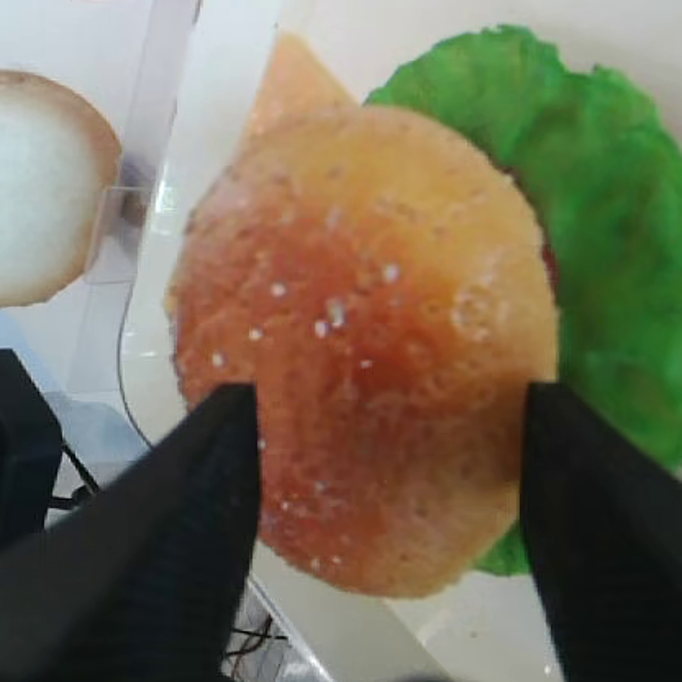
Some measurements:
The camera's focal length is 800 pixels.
Does the lettuce leaf @ (581,140) appear on the left or right relative to the tool tip?
Relative to the end effector, the lettuce leaf @ (581,140) falls on the right.
If the hand keeps moving straight where it points, how far until the fingertips are level with the lettuce leaf @ (581,140)?
Depth-wise, along the approach, the lettuce leaf @ (581,140) lies in front of the fingers by 5.6 cm.
